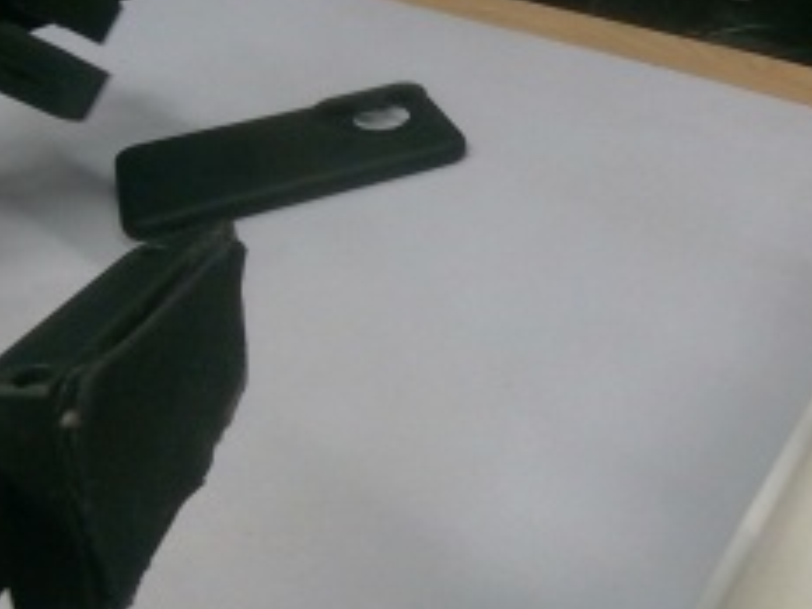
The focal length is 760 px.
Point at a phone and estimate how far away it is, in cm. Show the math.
Location: (201, 180)
Endpoints: (120, 198), (446, 119)
Size in the image = √((446 − 120)² + (198 − 119)²) = 335 px
Actual size ≈ 16.1 cm
Depth = focal length × actual size ÷ size in the image = 760 × 16.1 ÷ 335 = 36.5 cm
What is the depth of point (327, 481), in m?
0.233
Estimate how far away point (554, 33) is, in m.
0.561
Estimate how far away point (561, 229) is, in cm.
33.4
